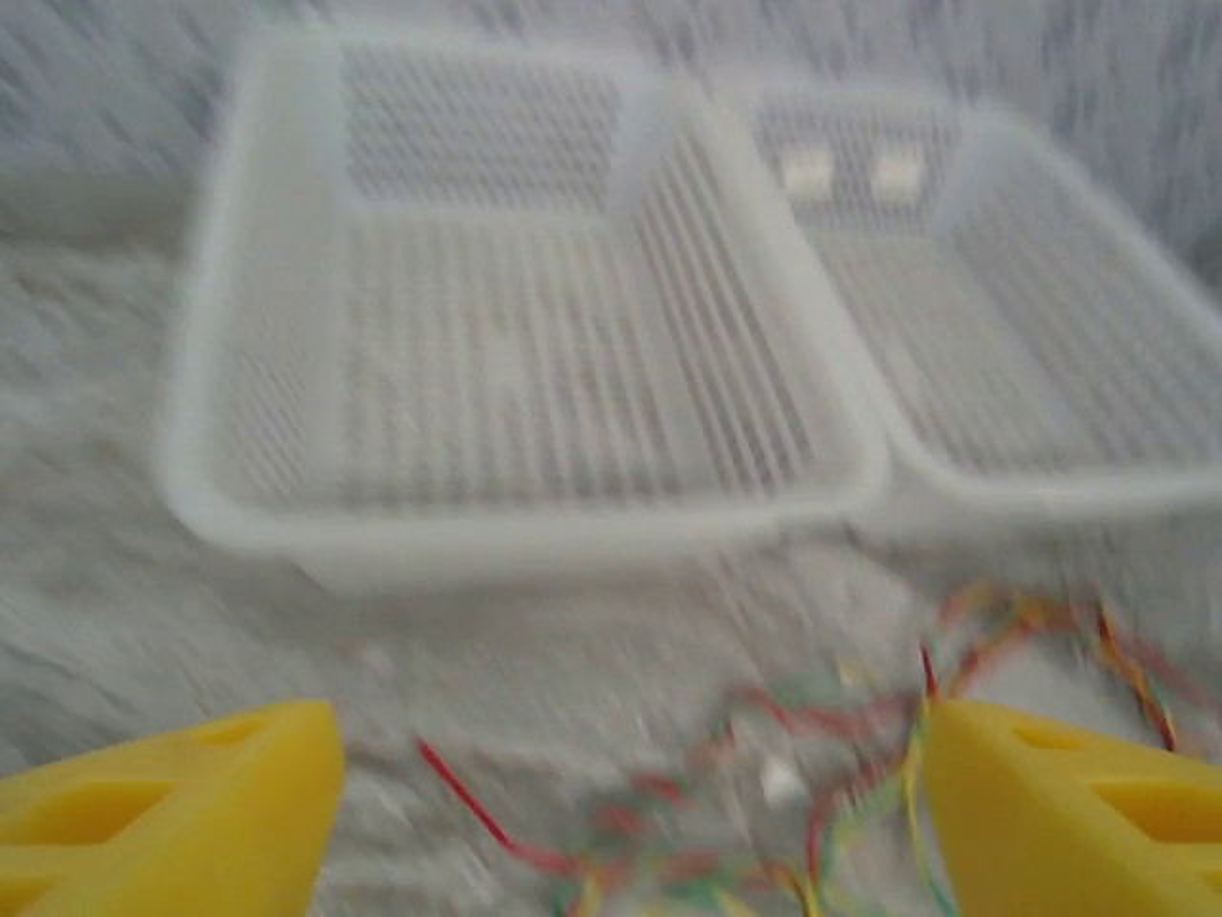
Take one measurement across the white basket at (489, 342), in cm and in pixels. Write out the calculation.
Real size: about 26.1 cm
Edges: (187, 290), (838, 364)
Apparent size = sqrt((838 - 187)^2 + (364 - 290)^2) = 655 px
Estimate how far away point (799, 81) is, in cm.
50.8
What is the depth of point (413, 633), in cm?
32.2
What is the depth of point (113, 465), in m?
0.339
